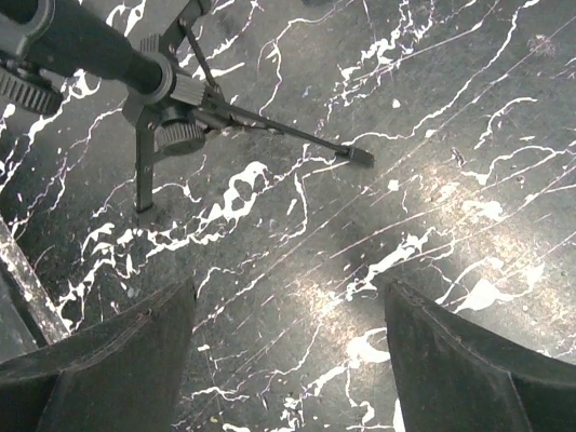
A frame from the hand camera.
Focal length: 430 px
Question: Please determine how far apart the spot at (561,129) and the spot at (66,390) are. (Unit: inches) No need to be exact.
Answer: 10 in

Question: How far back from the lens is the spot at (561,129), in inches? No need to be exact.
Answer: 9 in

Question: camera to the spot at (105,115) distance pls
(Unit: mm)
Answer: 323 mm

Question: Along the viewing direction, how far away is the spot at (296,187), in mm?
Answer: 273 mm

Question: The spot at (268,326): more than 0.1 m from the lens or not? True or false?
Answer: true

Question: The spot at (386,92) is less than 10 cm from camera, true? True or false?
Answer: false

